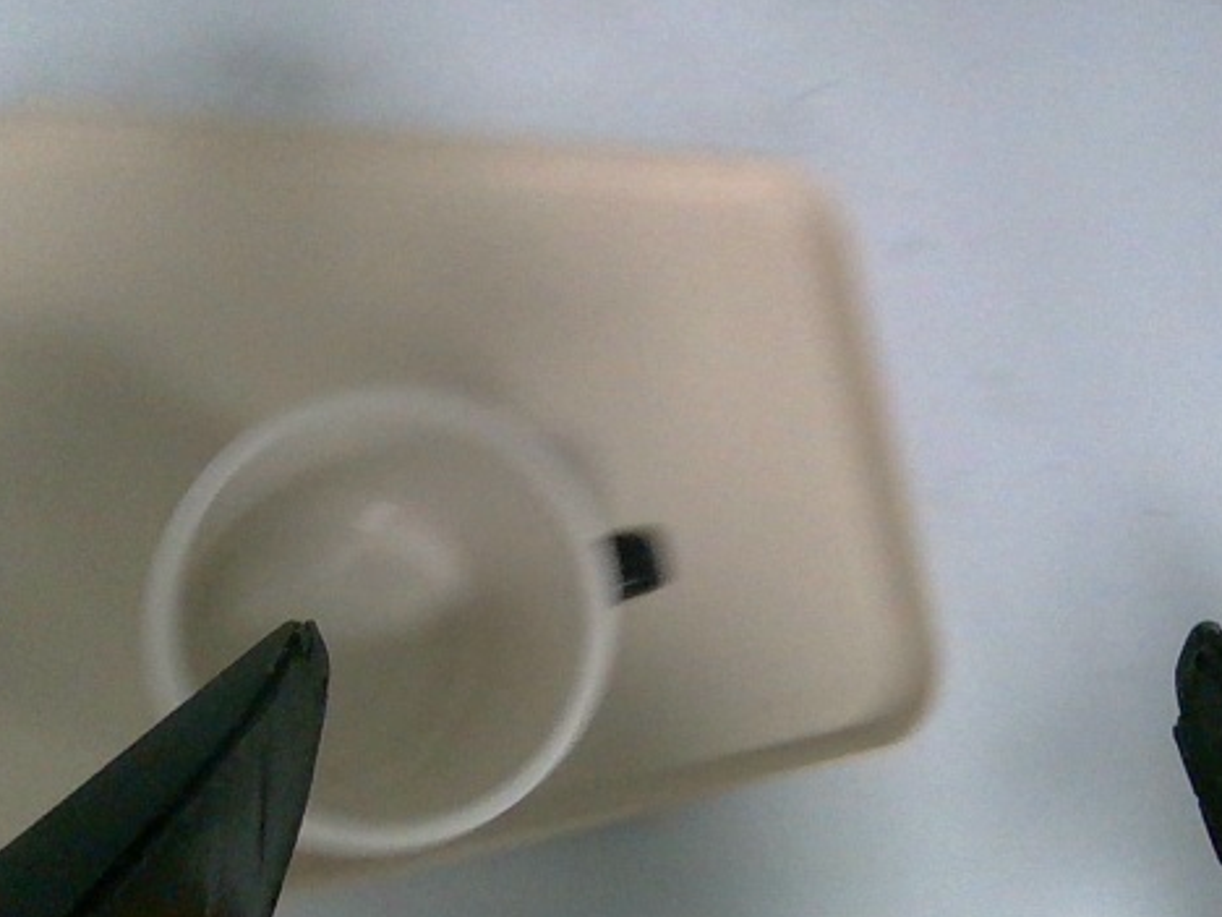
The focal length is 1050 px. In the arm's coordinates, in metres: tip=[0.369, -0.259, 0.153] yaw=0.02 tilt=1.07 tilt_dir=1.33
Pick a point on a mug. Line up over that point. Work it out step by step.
Mug: pixel (382, 612)
Spot straight below the gripper: (377, 801)
Gap right in the picture: about 0.010 m
Gap up in the picture: about 0.059 m
Picture right, in the arm's axes = (cos(yaw), sin(yaw)) = (cos(0.02), sin(0.02)) = (1.000, 0.020)
Picture up, in the arm's axes = (-sin(yaw), cos(yaw)) = (-0.020, 1.000)
Move = gap right * picture right + gap up * picture up = 0.010 * (1.000, 0.020) + 0.059 * (-0.020, 1.000) = (0.009, 0.059) m
Target = tip + move = (0.369, -0.259) + (0.009, 0.059) = (0.378, -0.200) m
Distance to move = sqrt(0.009^2 + 0.059^2) = 0.060 m
Lined up already (within 0.02 m)? 0.060 >= 0.02, so no
